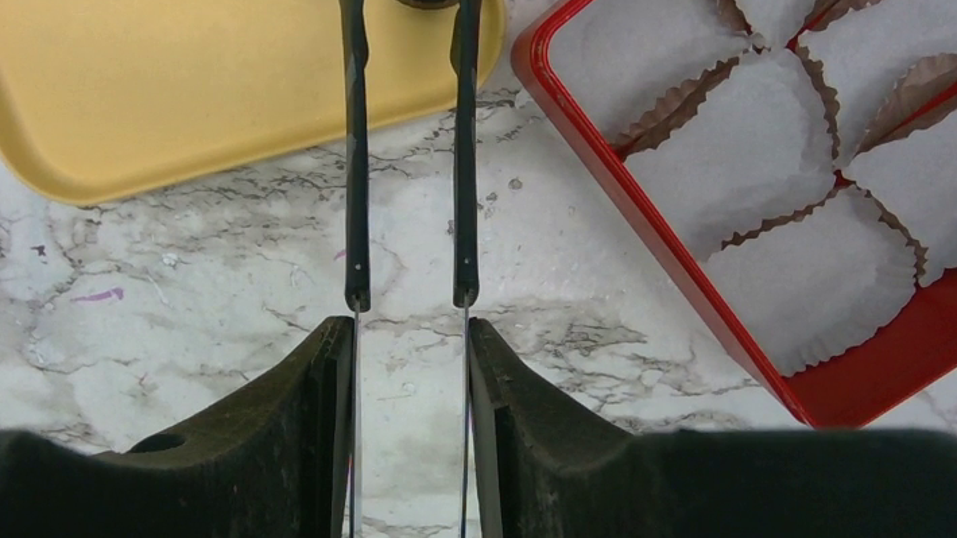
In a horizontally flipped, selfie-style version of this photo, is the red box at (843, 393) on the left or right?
left
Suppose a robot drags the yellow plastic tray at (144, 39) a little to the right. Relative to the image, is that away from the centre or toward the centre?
toward the centre
